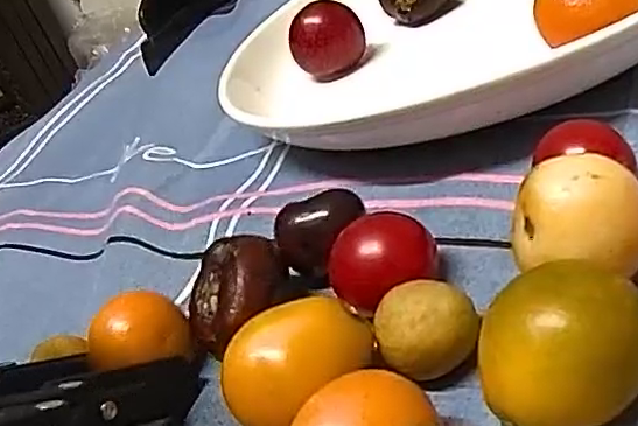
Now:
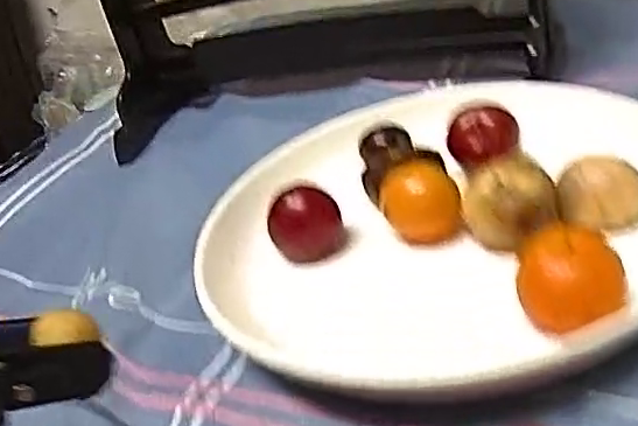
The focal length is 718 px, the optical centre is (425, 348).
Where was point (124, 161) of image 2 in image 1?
[154, 70]
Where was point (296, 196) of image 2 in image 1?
[314, 12]
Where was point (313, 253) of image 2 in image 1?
[338, 67]
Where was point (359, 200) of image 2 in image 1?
[380, 19]
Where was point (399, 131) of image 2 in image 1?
out of view
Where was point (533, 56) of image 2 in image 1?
out of view
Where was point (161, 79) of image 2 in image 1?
out of view
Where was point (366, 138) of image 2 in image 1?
out of view
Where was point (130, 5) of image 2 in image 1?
out of view
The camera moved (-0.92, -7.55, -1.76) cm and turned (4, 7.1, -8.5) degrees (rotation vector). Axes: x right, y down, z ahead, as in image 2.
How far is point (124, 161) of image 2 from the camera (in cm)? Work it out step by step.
Same point in image 1: (154, 70)
Lens distortion: too large to triangulate
Depth ≈ 53.3 cm
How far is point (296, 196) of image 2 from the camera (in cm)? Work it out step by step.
Same point in image 1: (314, 12)
Lens distortion: too large to triangulate
Depth ≈ 34.3 cm
